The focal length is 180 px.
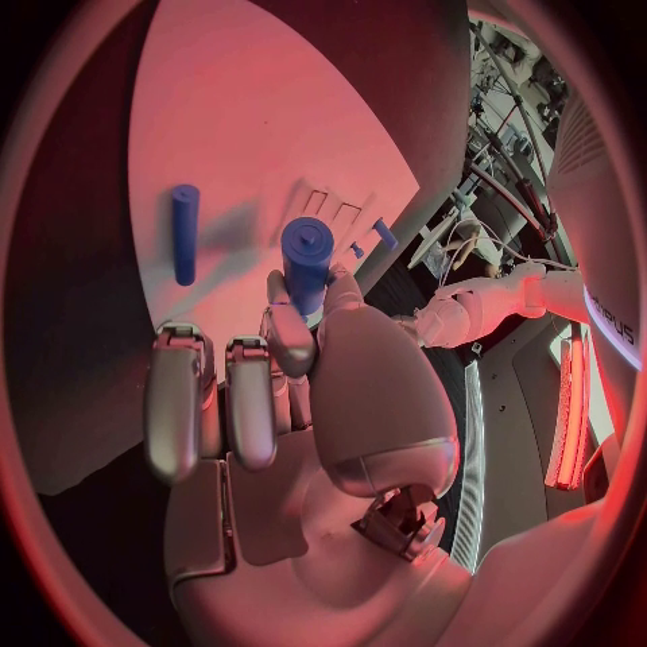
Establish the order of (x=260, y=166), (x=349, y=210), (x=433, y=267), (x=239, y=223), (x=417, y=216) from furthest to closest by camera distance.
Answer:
(x=433, y=267) > (x=417, y=216) > (x=349, y=210) > (x=239, y=223) > (x=260, y=166)

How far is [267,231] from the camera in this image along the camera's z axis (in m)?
0.137

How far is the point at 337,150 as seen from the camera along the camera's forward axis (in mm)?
116

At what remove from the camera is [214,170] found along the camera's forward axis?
2.91 inches

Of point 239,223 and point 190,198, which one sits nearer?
point 190,198

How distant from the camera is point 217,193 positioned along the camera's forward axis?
0.279 feet

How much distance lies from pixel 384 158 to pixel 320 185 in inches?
3.42

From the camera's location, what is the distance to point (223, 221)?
102 millimetres

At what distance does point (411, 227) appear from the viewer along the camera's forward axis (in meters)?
0.458

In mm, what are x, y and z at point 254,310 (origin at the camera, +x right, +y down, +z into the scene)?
(-80, -12, 215)

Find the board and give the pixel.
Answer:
(258,121)

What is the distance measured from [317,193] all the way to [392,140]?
0.106 m

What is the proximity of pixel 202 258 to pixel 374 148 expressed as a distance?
0.166 metres

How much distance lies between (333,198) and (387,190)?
12.8 cm

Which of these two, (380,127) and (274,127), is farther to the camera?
(380,127)

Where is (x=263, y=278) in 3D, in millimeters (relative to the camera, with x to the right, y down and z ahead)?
(-58, -37, 183)

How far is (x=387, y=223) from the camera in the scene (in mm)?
300

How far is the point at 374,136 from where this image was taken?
4.89 inches
